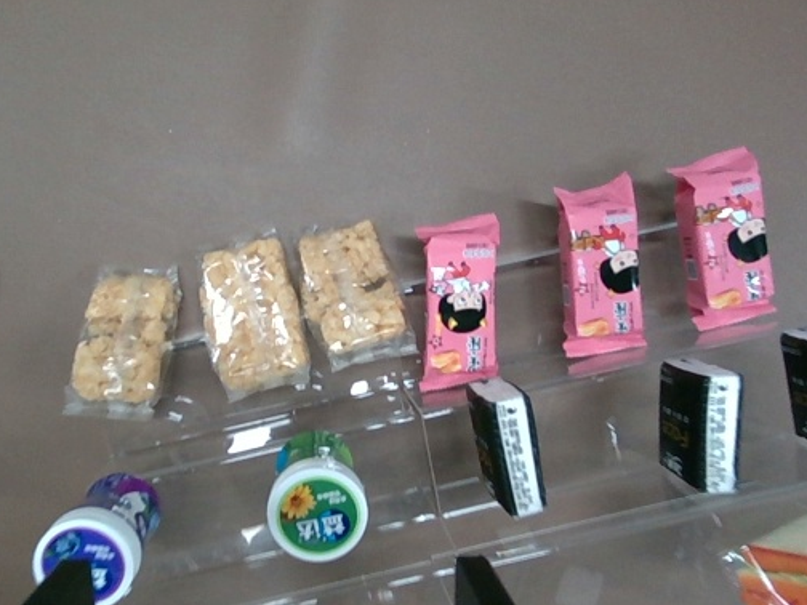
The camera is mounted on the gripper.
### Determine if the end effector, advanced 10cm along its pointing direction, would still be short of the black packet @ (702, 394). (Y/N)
Y

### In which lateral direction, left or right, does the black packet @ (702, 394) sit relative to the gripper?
right

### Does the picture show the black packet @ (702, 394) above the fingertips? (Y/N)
Y

